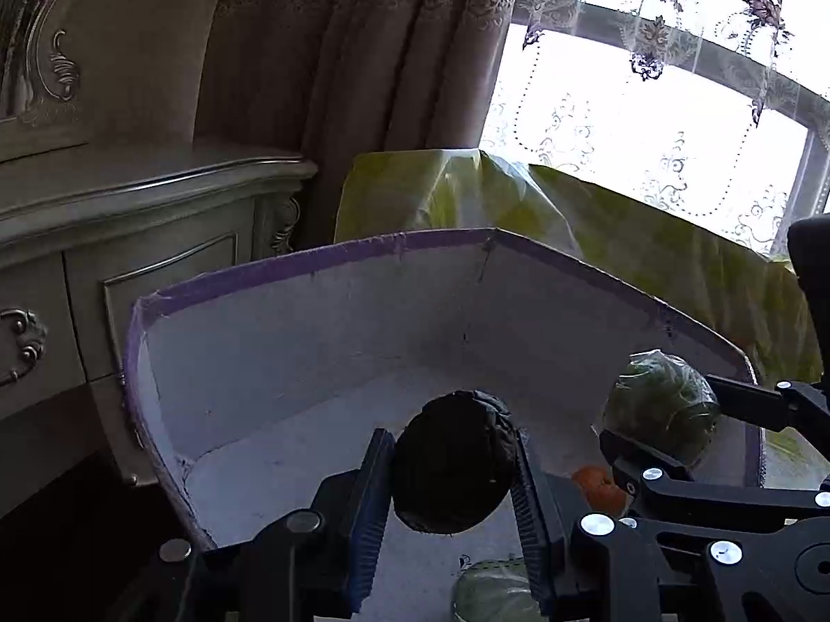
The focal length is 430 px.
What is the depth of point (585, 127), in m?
0.642
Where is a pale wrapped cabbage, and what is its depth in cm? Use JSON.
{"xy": [507, 618], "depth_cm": 15.0}
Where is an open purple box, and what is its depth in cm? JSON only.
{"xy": [312, 336], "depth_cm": 27.1}
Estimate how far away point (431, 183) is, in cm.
33.7
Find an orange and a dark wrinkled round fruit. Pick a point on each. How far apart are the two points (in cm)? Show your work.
Orange: pixel (598, 485), depth ~ 25.4 cm
Dark wrinkled round fruit: pixel (451, 468), depth ~ 10.8 cm
Offset across the image ~ 11.2 cm
Depth offset = 25.4 - 10.8 = 14.6 cm
Total distance = sqrt(offset across the image**2 + depth offset**2) = sqrt(11.2**2 + 14.6**2) = 18.4 cm
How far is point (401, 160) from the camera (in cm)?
34.2
